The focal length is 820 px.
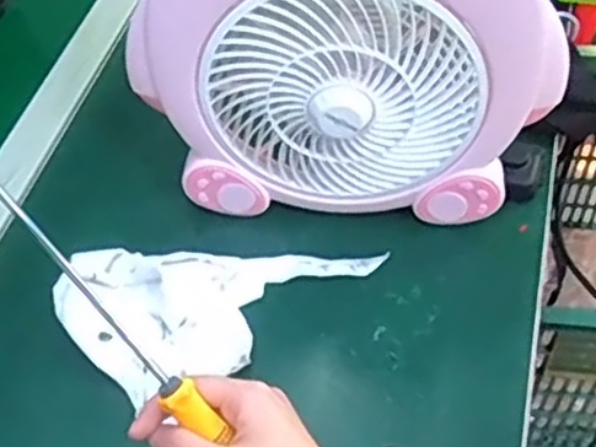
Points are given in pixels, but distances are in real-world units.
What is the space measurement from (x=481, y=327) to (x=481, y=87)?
0.551 ft

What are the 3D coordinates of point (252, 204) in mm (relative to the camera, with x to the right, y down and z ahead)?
(-34, -14, 614)

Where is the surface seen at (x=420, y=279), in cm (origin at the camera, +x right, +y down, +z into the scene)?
(8.8, 4.0, 58.7)

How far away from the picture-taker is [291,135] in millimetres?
555

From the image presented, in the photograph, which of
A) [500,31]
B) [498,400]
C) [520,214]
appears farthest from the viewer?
[520,214]

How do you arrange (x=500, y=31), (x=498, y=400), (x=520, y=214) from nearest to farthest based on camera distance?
1. (x=500, y=31)
2. (x=498, y=400)
3. (x=520, y=214)

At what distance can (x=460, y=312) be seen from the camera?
1.890 ft

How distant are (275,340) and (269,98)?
0.16 m

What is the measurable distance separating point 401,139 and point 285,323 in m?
0.15

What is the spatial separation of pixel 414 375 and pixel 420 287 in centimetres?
6.6

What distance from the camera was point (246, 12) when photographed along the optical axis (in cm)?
49.7

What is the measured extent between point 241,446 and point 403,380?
0.14 m

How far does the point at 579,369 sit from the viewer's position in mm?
1013

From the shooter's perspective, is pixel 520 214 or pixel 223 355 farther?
pixel 520 214

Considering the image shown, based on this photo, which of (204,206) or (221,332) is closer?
(221,332)

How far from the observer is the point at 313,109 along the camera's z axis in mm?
532

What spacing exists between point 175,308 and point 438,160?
0.21 metres

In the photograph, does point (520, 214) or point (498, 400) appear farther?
point (520, 214)

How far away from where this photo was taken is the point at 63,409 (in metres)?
0.54

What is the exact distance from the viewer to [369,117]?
0.53 meters

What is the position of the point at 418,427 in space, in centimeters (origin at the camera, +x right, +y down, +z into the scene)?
(7.7, 13.0, 52.4)

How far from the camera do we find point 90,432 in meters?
0.53

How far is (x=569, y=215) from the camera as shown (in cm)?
138.6
